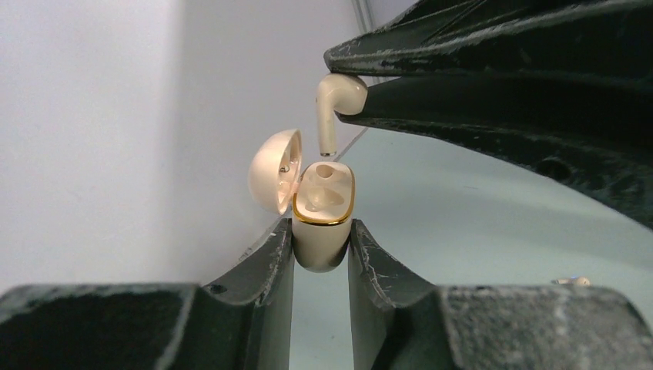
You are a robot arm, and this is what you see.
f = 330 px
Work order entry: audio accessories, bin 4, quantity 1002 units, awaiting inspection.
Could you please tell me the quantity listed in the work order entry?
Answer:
The quantity listed is 1002 units.
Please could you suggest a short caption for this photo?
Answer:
Placing an earbud into its open case
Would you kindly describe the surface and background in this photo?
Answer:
There is a plain, pale grey-green surface with a light grey, wall-like area on the left.
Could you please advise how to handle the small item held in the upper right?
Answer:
Grip it gently, stem down.
Distance from camera to the earbud @ (339, 97): does it exceed 60 mm?
Answer:
Yep
